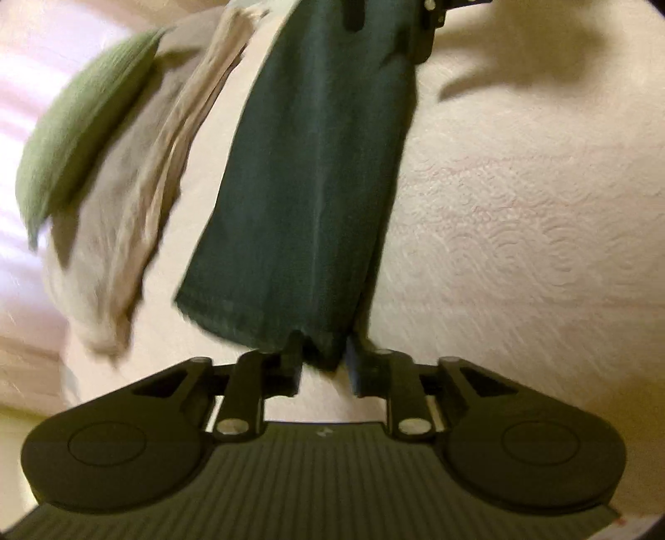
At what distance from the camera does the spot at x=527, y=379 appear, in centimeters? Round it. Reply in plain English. 11 cm.
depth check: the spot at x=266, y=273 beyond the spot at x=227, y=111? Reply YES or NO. NO.
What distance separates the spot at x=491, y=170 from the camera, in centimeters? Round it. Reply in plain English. 14 cm from the camera.
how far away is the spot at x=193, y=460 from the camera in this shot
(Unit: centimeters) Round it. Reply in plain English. It's 5 cm away.
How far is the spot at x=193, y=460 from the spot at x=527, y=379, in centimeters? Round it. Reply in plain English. Approximately 13 cm.
